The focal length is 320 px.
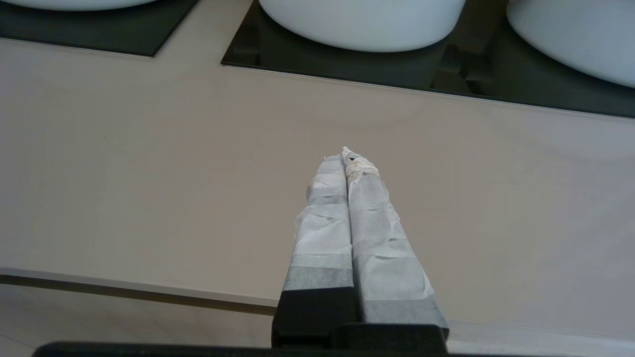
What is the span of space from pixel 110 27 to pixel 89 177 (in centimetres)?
24.9

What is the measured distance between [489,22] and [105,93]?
0.526 meters

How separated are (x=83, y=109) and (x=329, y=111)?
25.3 cm

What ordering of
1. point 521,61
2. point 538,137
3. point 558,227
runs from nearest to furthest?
point 558,227 < point 538,137 < point 521,61

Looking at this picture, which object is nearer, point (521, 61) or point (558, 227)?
point (558, 227)

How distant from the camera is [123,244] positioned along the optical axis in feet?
0.791

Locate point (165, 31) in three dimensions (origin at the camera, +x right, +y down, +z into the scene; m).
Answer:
(-0.201, -0.192, 0.411)

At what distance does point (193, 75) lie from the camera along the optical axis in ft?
1.201

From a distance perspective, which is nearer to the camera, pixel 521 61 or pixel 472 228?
pixel 472 228

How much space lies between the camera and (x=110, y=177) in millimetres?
276

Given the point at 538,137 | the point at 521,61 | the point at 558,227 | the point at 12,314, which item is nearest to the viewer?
the point at 12,314

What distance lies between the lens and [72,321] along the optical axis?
0.212m

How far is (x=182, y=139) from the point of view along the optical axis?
0.307 m

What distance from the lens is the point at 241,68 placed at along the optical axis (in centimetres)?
37.6

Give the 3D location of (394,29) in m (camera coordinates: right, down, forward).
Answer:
(0.089, -0.180, 0.381)

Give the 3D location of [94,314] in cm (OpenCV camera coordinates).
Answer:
(-15.4, 9.2, 21.4)

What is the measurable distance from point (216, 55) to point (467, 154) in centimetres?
31.1

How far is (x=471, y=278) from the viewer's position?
0.242 m

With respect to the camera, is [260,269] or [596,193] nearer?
[260,269]

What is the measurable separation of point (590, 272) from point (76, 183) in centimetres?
43.0

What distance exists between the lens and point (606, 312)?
23.3 cm

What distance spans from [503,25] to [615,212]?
325 millimetres

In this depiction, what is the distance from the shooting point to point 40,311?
0.213 meters
